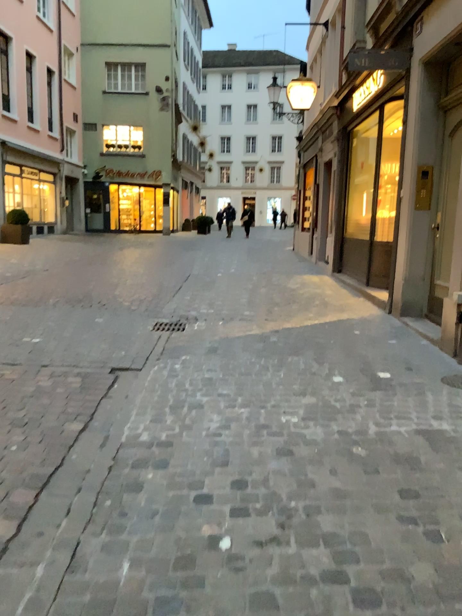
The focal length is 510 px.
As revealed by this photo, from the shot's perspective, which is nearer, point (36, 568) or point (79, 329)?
point (36, 568)

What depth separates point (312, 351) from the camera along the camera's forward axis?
14.4 feet

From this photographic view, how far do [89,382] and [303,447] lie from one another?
1.63m

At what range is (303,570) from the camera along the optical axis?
1.78 metres

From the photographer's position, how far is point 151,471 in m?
2.43

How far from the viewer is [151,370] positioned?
3855mm

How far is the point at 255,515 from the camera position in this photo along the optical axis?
6.91 ft

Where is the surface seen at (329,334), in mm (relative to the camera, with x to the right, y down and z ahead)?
(928, 310, 4781)

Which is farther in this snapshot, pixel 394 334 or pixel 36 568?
pixel 394 334

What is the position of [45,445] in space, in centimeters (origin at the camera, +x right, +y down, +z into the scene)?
(-96, 75, 267)

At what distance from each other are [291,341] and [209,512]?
2.60m

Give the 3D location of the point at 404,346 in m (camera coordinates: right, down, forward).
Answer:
(1.52, 0.39, 4.48)

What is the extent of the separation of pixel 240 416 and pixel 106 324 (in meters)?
2.13

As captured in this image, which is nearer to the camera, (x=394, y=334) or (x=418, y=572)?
(x=418, y=572)

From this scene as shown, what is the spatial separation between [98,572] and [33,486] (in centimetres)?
68

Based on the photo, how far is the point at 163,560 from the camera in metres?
1.83

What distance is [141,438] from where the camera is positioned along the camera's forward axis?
2775 millimetres

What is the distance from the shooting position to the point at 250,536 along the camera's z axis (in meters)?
1.97

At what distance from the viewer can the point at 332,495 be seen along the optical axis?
7.36 feet

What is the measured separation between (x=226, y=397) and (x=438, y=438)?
1308 millimetres

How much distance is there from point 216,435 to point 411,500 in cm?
106
